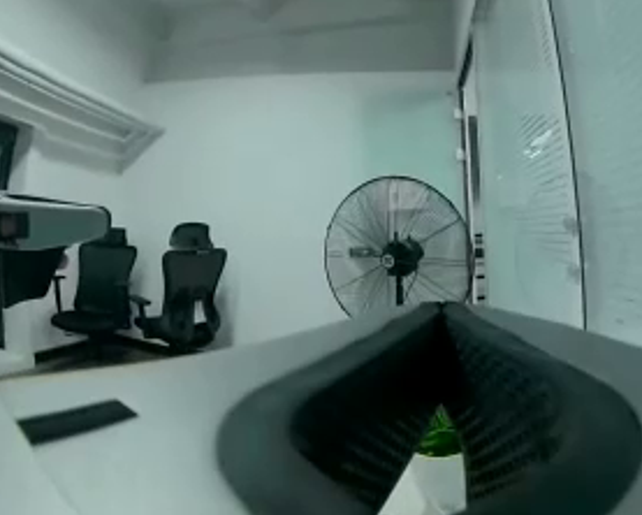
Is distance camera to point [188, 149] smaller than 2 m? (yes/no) no
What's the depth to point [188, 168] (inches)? 125.9 in
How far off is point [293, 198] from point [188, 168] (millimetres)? 1038 mm
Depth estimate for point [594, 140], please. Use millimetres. 462 mm
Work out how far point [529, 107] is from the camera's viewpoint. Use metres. 0.796 m
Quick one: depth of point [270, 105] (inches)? 115.5 in
